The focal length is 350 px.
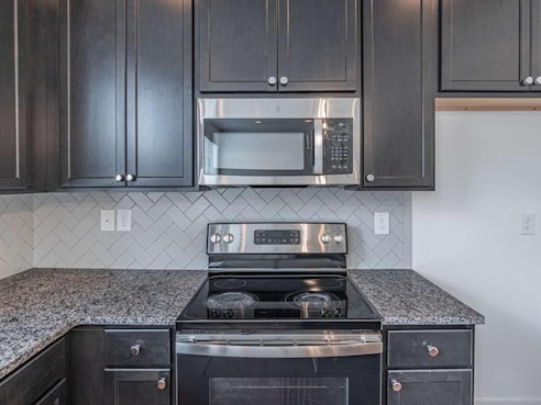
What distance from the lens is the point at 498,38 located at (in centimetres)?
156

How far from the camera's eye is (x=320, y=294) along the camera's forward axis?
1636mm

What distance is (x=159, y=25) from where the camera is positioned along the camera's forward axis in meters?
1.62

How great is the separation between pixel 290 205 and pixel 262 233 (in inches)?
8.8

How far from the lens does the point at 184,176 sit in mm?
1664

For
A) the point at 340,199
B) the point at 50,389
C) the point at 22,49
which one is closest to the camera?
the point at 50,389

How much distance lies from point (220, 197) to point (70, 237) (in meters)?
0.88

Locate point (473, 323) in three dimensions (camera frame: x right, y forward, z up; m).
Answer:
(0.75, 1.28, -0.45)

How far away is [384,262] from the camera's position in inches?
77.9

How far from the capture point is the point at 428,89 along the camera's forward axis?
158 centimetres

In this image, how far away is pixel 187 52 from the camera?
1.62 meters

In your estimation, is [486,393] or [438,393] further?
[486,393]

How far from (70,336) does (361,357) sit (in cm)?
107

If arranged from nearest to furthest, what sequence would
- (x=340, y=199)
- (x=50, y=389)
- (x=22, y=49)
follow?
(x=50, y=389) < (x=22, y=49) < (x=340, y=199)

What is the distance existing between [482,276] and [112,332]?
1914 mm

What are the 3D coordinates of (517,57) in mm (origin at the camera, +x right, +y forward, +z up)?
(1145, 1559, 673)

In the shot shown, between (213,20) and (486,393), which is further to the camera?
(486,393)

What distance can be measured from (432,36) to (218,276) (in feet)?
5.27

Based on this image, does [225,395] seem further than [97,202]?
No

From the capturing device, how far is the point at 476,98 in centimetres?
160

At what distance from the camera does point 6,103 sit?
4.55 ft

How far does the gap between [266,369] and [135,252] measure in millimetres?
1088

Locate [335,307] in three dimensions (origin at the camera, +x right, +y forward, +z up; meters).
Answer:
(0.27, 1.45, -0.43)
